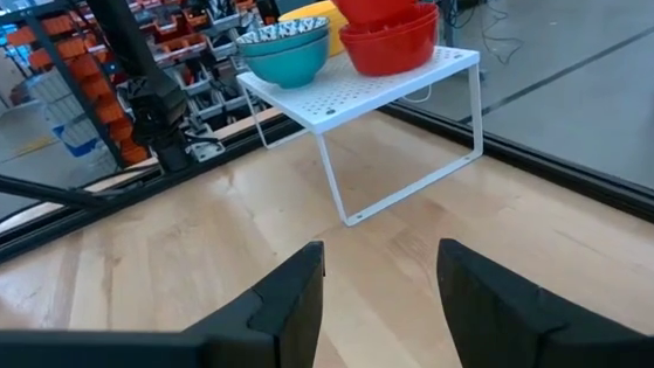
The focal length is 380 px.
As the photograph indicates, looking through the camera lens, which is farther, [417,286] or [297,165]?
[297,165]

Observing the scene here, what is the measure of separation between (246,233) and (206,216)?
94mm

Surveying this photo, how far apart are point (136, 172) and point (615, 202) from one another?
0.760m

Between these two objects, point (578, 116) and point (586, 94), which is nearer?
point (578, 116)

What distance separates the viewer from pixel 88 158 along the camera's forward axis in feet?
9.520

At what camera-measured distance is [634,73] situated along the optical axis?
7.882ft

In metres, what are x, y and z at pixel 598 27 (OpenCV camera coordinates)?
(2.375, -1.372, 3.213)

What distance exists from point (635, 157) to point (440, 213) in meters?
1.866

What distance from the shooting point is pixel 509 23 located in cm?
383.7

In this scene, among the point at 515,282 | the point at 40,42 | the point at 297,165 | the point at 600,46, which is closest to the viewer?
the point at 515,282

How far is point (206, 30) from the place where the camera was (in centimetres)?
217.7

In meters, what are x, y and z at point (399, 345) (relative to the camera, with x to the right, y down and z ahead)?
(0.058, 0.130, 0.299)

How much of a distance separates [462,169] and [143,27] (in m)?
2.173

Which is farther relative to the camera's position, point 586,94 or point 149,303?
point 586,94

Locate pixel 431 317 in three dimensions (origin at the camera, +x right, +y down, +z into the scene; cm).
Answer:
(8.8, 11.2, 31.2)

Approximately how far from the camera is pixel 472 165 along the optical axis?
0.482 meters

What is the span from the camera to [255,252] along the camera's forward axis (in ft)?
1.474

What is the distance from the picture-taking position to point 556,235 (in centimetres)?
34.9

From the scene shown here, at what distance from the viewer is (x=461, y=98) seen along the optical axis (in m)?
2.748

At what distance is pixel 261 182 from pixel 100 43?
244.8 cm

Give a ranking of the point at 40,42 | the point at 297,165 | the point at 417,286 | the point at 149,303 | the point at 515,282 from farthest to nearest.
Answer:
the point at 40,42, the point at 297,165, the point at 149,303, the point at 417,286, the point at 515,282

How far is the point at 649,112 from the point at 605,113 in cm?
20.2

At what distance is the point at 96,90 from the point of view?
252.2cm
